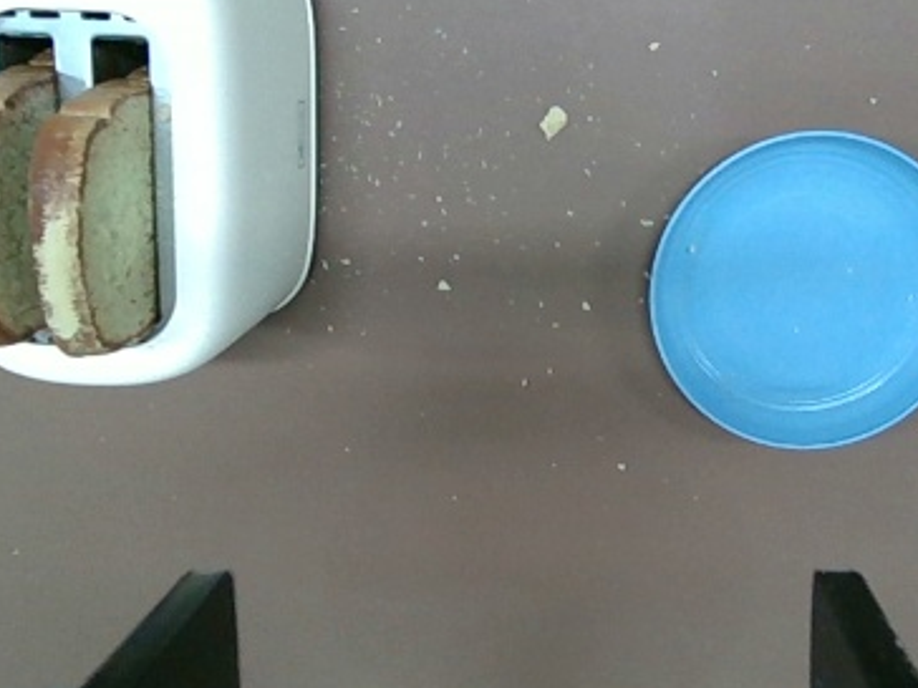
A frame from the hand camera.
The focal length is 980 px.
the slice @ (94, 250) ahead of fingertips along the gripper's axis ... 22 cm
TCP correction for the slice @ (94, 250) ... left: 18 cm, up: 3 cm
